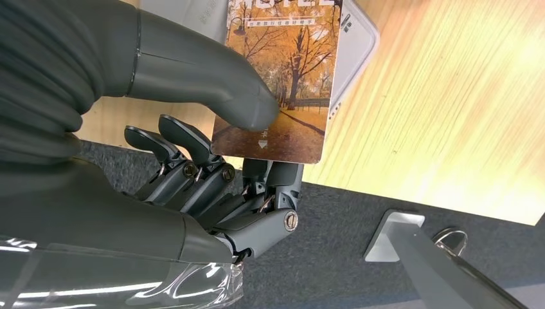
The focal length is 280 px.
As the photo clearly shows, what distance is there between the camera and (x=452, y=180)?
332 mm

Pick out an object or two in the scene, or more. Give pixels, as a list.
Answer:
- card (283, 84)
